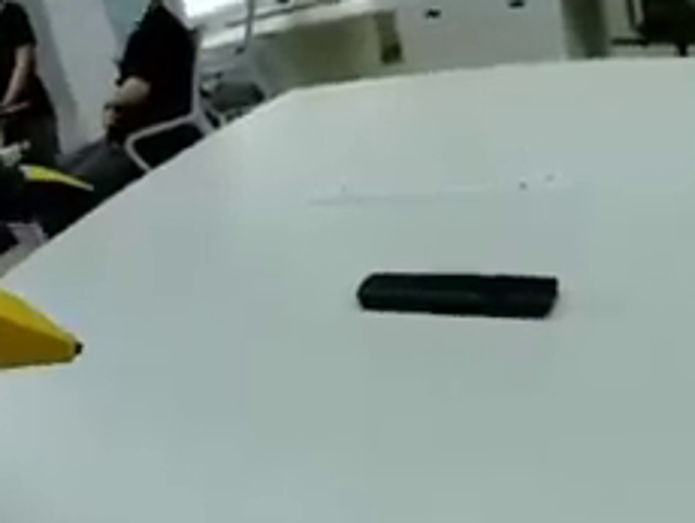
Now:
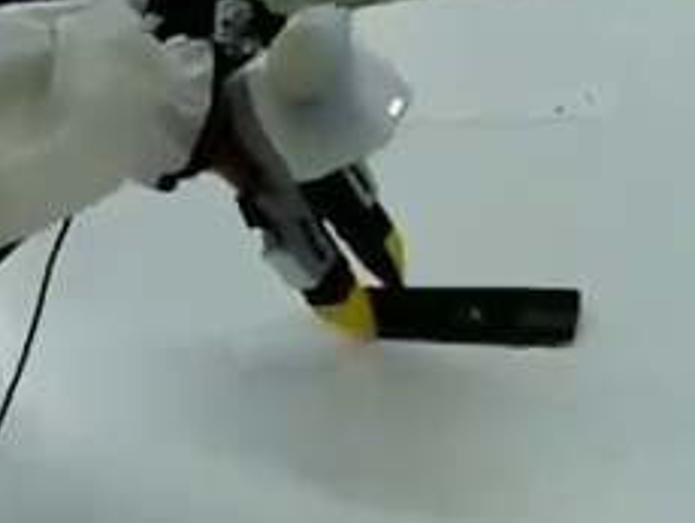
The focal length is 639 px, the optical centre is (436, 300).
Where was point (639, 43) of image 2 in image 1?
[608, 123]
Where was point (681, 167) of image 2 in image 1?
[644, 241]
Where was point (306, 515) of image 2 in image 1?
out of view
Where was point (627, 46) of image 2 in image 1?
[596, 126]
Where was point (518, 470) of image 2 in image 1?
out of view
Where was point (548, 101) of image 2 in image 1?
[516, 176]
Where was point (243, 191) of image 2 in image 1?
moved
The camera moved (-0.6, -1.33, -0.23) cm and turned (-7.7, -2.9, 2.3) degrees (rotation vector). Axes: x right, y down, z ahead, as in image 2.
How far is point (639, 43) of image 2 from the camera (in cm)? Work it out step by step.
Same point in image 1: (608, 123)
Lens distortion: too large to triangulate
Estimated depth ≈ 69.5 cm
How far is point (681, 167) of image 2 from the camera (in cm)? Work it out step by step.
Same point in image 1: (644, 241)
Lens distortion: too large to triangulate
Estimated depth ≈ 47.2 cm
